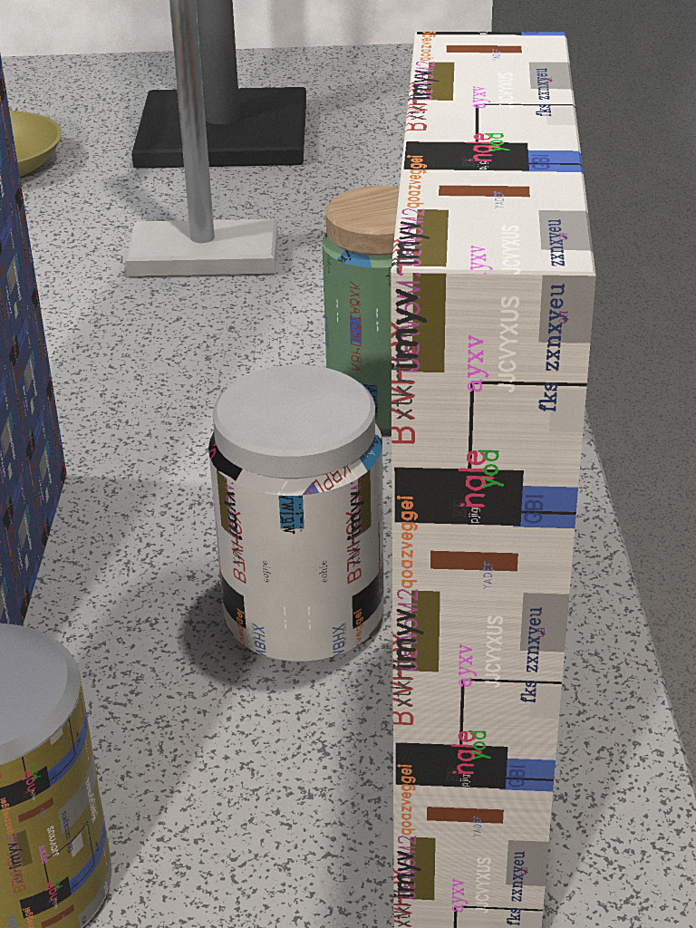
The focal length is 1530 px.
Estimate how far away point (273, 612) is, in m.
0.69
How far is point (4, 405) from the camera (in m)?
0.70
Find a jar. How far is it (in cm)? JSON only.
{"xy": [298, 511], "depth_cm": 65.0}
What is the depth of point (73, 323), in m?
0.96
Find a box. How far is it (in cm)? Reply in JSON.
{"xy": [484, 468], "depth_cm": 44.9}
